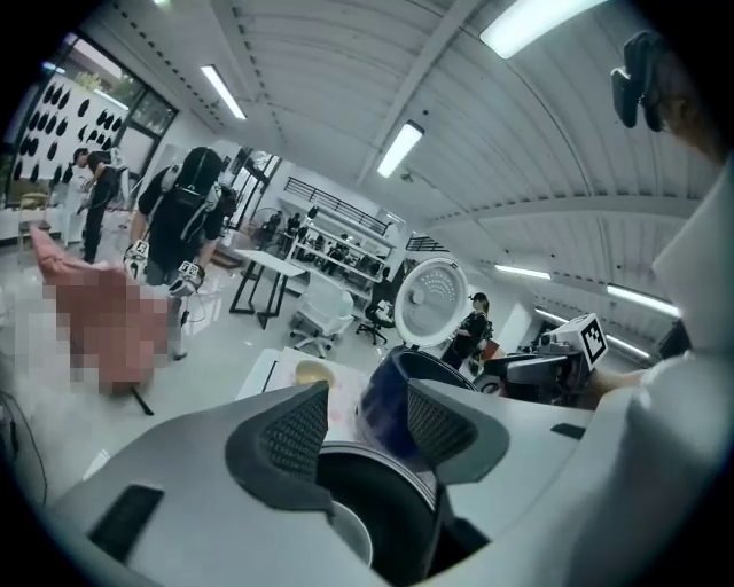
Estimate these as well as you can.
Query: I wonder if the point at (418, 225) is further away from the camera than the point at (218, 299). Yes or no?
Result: yes
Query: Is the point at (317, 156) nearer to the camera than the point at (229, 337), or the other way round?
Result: point at (229, 337)
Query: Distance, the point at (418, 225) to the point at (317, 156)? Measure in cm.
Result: 282
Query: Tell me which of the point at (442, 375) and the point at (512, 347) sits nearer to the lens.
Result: point at (442, 375)
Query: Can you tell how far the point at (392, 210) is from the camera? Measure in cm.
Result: 384
